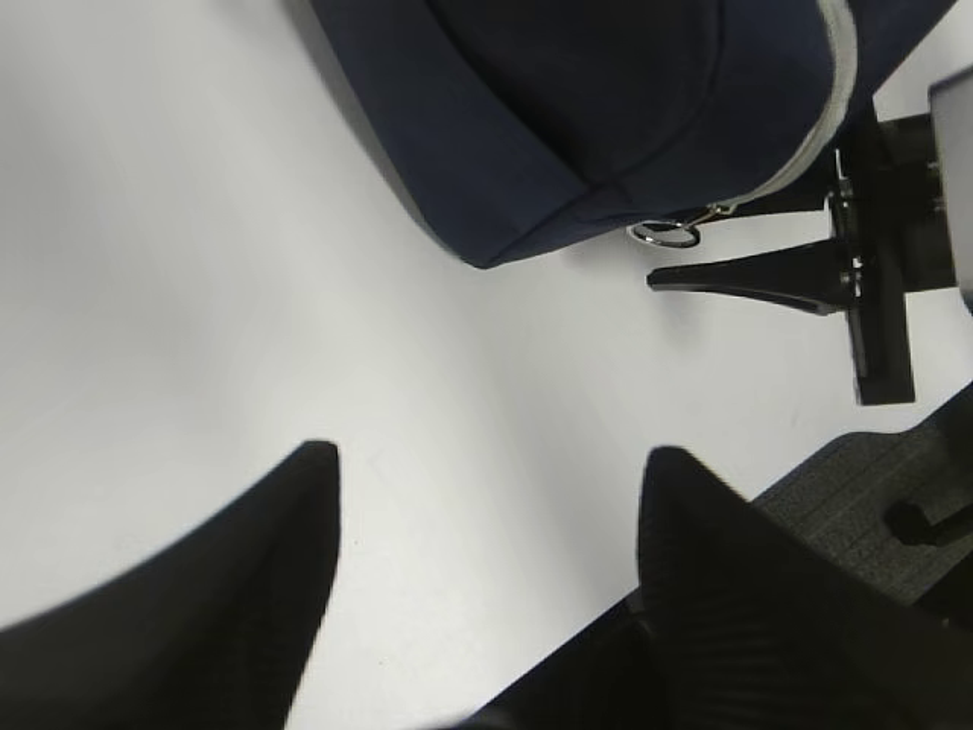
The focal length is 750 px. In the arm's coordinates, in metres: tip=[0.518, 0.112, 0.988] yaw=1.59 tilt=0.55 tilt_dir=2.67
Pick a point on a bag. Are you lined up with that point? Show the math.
Bag: at (541, 125)
Going straight down, the gripper lands at: (360, 474)
Gap right in the picture ~ 0.040 m
Gap up in the picture ~ 0.113 m
Picture right, in the arm's axes = (cos(yaw), sin(yaw)) = (cos(1.59), sin(1.59)) = (-0.019, 1.000)
Picture up, in the arm's axes = (-sin(yaw), cos(yaw)) = (-1.000, -0.019)
Move = gap right * picture right + gap up * picture up = 0.040 * (-0.019, 1.000) + 0.113 * (-1.000, -0.019) = (-0.114, 0.038) m
Target = tip + move = (0.518, 0.112) + (-0.114, 0.038) = (0.404, 0.150) m
Distance to move = sqrt((-0.114)**2 + 0.038**2) = 0.120 m
Lined up (within 0.02 m)? 0.120 >= 0.02, so no
